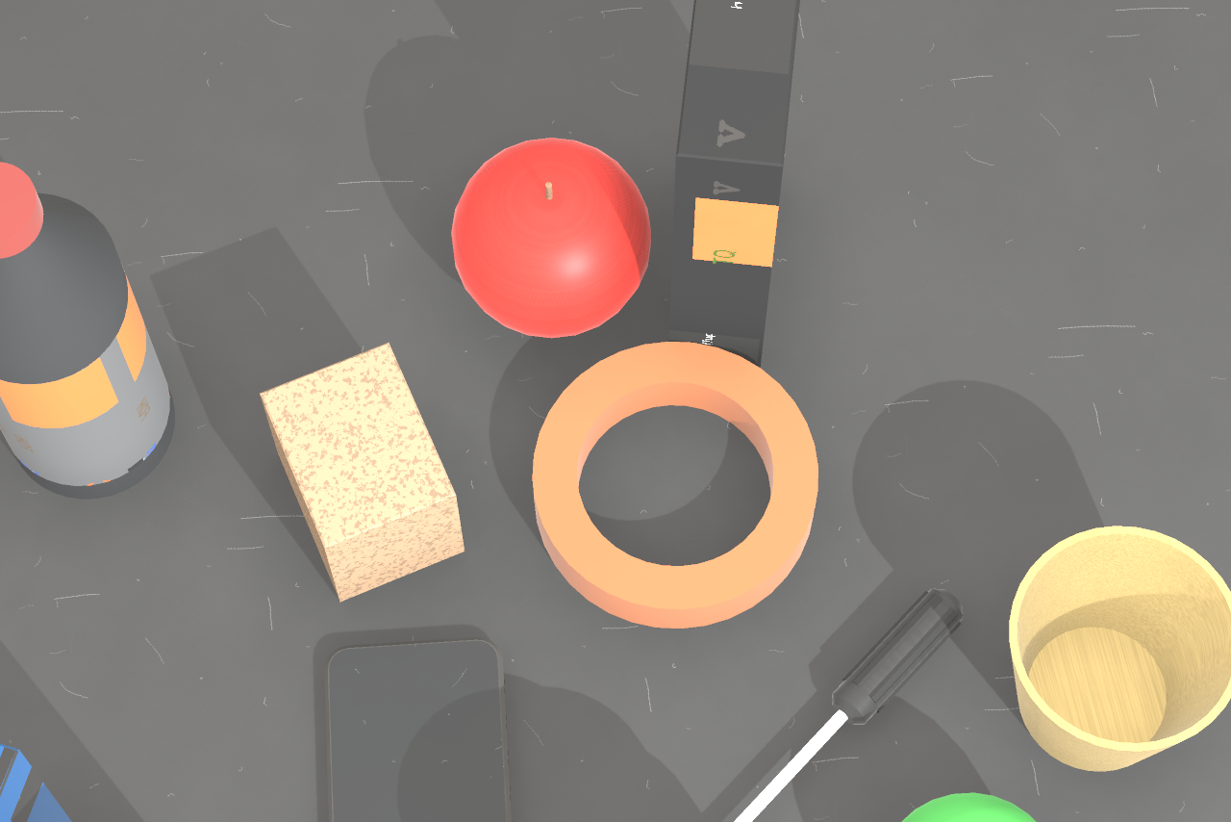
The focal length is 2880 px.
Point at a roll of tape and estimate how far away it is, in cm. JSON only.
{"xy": [708, 391], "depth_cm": 112.8}
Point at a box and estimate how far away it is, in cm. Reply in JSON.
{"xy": [730, 171], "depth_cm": 99.3}
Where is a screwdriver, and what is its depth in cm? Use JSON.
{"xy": [876, 679], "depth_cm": 108.7}
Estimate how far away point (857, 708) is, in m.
1.084
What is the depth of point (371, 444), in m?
1.073
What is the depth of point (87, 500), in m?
1.133
